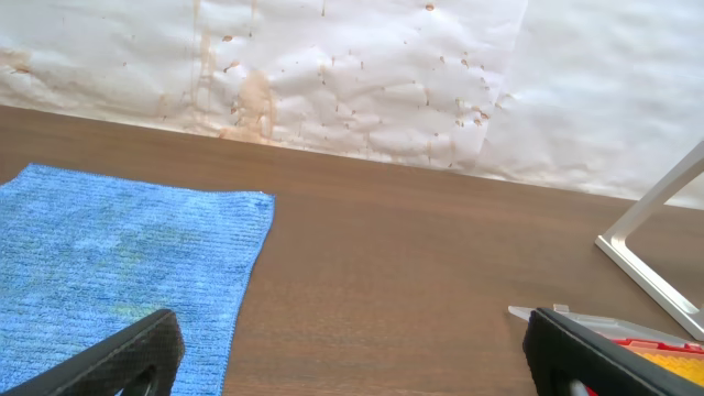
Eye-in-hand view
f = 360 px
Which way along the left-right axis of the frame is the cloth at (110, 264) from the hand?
left
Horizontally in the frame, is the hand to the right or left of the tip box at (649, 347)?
left
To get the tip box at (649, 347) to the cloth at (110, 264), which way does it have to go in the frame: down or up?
up
